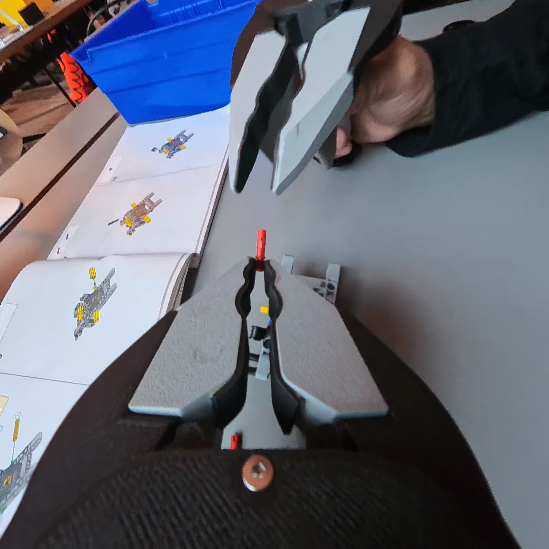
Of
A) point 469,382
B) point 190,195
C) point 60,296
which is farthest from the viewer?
point 190,195

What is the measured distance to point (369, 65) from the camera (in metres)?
0.176

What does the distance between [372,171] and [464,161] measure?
2.80 inches

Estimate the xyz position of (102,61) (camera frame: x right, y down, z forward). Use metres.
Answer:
(-0.234, -0.284, 0.359)

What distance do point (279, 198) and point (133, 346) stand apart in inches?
8.30

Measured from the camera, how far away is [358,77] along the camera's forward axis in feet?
0.463

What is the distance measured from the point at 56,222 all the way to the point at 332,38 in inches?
14.35

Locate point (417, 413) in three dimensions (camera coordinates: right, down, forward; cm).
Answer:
(3.3, 3.3, 6.4)

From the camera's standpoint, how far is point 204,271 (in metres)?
0.230

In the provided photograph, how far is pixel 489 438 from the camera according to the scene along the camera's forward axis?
0.432ft

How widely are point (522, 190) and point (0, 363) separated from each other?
43.7cm

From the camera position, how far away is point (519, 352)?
0.493 feet

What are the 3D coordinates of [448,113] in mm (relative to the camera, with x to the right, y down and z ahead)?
(137, -127, 228)

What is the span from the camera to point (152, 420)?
0.060 meters

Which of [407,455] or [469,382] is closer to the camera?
[407,455]

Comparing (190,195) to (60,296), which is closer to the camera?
(60,296)

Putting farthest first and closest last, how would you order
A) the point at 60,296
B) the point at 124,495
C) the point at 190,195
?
the point at 190,195, the point at 60,296, the point at 124,495

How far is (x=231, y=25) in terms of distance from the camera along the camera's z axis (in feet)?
0.980

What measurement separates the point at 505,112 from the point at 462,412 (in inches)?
9.48

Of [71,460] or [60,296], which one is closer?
[71,460]

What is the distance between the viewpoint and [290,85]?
175 mm

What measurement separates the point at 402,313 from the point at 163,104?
0.435 metres

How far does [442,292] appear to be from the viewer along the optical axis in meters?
0.177
